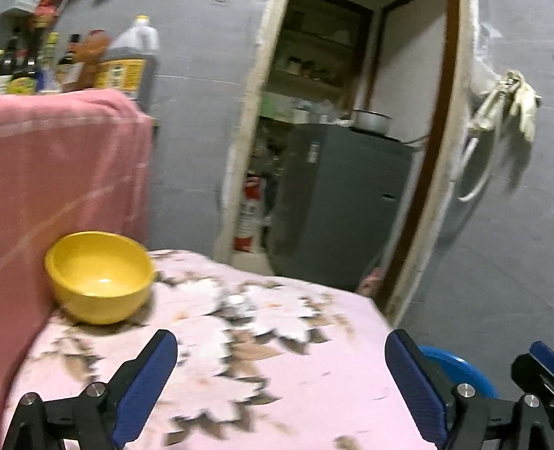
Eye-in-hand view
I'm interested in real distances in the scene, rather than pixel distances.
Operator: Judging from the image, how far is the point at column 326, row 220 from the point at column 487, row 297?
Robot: 76 centimetres.
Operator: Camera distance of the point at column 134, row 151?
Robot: 44 centimetres.
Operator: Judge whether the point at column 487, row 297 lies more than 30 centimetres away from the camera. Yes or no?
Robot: Yes.
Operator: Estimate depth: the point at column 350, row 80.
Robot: 183 centimetres.
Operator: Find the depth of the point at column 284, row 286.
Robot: 40 centimetres.
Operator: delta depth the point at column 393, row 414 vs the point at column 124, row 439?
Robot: 16 centimetres.
